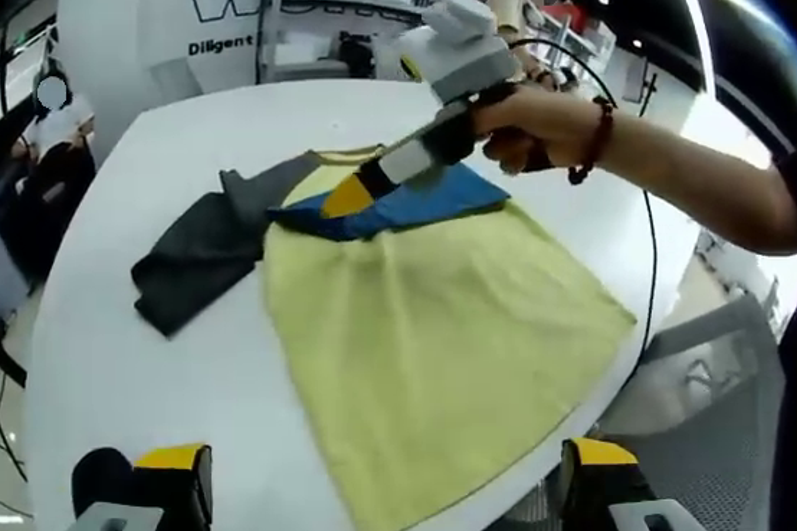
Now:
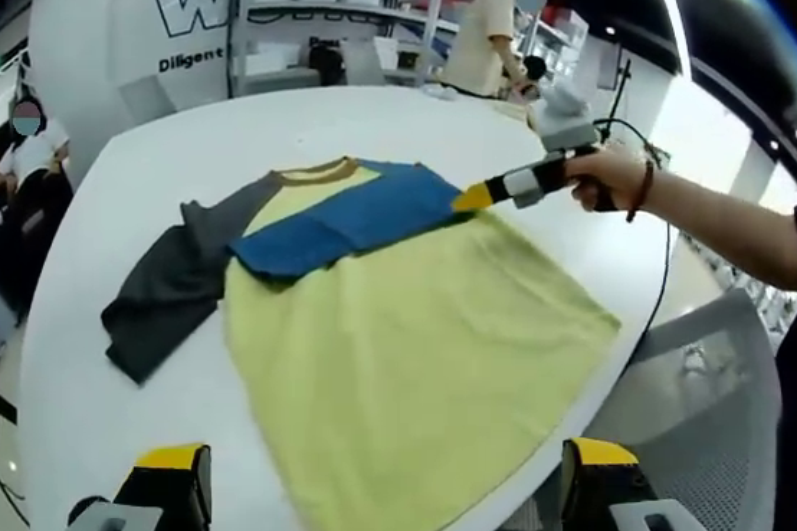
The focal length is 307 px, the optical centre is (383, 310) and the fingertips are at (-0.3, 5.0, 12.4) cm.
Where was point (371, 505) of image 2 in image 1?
[403, 467]
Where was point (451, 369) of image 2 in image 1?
[481, 342]
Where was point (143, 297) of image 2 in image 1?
[177, 254]
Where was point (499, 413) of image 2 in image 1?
[526, 387]
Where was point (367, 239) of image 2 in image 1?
[405, 217]
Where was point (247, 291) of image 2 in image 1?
[287, 254]
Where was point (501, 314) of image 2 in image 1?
[527, 298]
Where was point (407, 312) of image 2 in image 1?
[442, 288]
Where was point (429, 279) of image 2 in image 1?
[461, 260]
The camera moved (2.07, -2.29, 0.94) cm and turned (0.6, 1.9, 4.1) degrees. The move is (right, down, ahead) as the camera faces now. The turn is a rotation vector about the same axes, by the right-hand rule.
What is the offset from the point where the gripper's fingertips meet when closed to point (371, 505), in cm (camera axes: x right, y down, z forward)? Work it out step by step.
Match in image 1: (403, 467)
Lens distortion: too large to triangulate
Estimated depth ≈ 15.9 cm
Right of the camera ≈ -0.7 cm
Down from the camera ≈ 11.9 cm
Offset = (right, down, depth) − fingertips = (-0.7, 11.9, 15.9) − (-0.3, 5.0, 12.4) = (-0.4, 6.9, 3.5) cm
Would closing now pinch that exact spot? no
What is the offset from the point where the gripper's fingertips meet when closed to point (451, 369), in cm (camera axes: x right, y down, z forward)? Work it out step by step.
Match in image 1: (481, 342)
Lens distortion: small
With the camera's turn undone = (481, 342) rotated by (-0.6, -1.9, -4.1) degrees = (472, 338)
Disparity in y = 338 − 369 = -31 px
Pixels from centre = 338 − 310 = 28 px
Depth = (focal length × move down − pixels from centre × move ahead) ÷ disparity = (307 × (-2.29) − 28 × 0.94) ÷ (-31) = (-703.03 − 26.32) ÷ (-31) = -729.35 ÷ (-31) = 23.5 cm
Right of the camera ≈ 5.4 cm
Down from the camera ≈ 4.6 cm
Offset = (right, down, depth) − fingertips = (5.4, 4.6, 23.5) − (-0.3, 5.0, 12.4) = (5.7, -0.4, 11.1) cm
Would closing now pinch that exact spot? no
